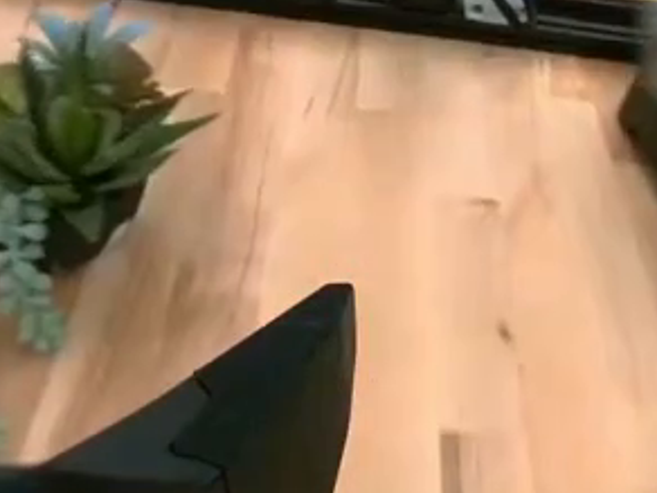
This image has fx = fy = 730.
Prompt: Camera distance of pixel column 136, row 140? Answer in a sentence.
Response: The depth at pixel column 136, row 140 is 32.7 centimetres.

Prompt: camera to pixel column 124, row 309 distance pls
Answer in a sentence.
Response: From the lens, pixel column 124, row 309 is about 38.0 centimetres away.

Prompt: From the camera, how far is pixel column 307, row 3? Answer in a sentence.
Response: The camera is separated from pixel column 307, row 3 by 54.5 centimetres.

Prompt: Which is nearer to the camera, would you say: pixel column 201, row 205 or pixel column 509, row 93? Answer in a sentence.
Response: Between pixel column 201, row 205 and pixel column 509, row 93, the one more in the foreground is pixel column 201, row 205.

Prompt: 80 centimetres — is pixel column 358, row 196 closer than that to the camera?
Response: Yes.

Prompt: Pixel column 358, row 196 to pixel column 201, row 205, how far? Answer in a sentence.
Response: distance from pixel column 358, row 196 to pixel column 201, row 205 is roughly 9.0 centimetres

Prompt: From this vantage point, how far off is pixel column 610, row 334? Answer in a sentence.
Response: The distance between the lens and pixel column 610, row 334 is 38.5 centimetres.

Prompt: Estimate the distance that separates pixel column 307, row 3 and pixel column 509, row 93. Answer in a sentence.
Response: The direct distance between pixel column 307, row 3 and pixel column 509, row 93 works out to 16.6 centimetres.

